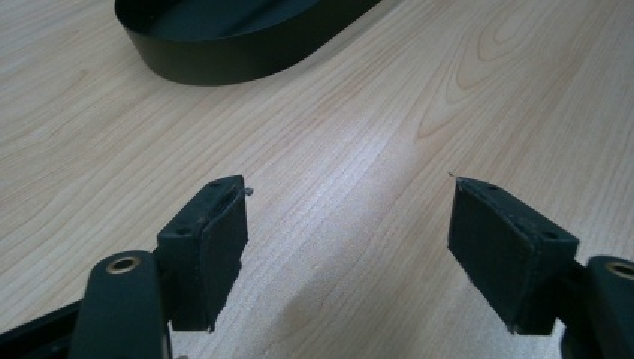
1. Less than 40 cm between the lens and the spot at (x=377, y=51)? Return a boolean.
true
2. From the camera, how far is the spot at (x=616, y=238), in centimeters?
about 12.5 cm
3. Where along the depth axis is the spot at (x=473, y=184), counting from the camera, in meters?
about 0.086 m
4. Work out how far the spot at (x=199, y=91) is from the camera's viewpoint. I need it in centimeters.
about 20.2 cm
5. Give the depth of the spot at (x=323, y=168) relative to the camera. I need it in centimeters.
about 15.9 cm
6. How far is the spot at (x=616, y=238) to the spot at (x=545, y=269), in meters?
about 0.095 m
